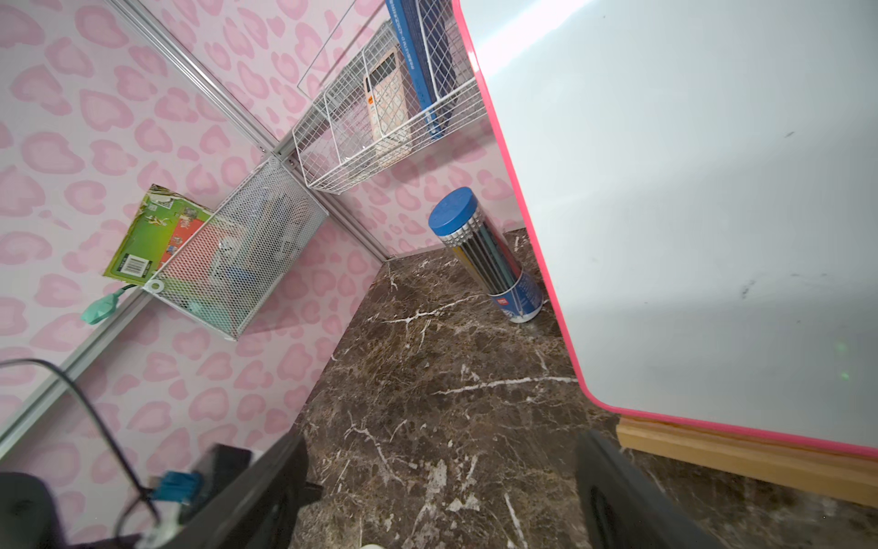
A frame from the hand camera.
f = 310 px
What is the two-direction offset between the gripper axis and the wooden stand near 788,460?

22.3 centimetres to the right, 9.7 centimetres down

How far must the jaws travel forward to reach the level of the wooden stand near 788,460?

6.4 centimetres

